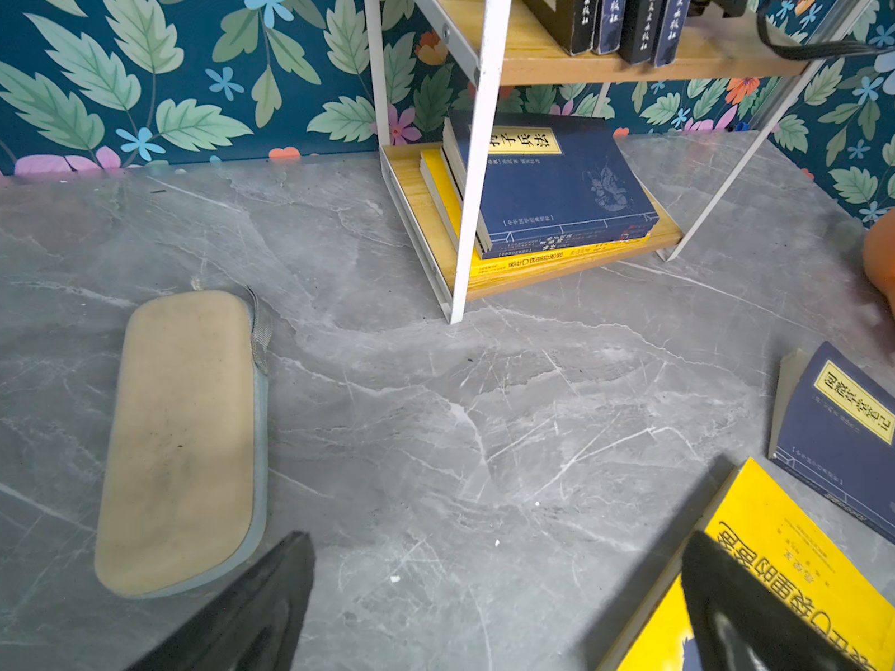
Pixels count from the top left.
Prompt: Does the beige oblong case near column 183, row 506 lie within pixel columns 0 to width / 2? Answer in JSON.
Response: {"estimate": "yes"}

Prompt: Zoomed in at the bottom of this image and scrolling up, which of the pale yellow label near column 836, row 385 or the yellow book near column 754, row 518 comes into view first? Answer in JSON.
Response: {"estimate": "the yellow book"}

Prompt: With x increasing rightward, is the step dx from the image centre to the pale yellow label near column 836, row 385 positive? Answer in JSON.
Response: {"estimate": "yes"}

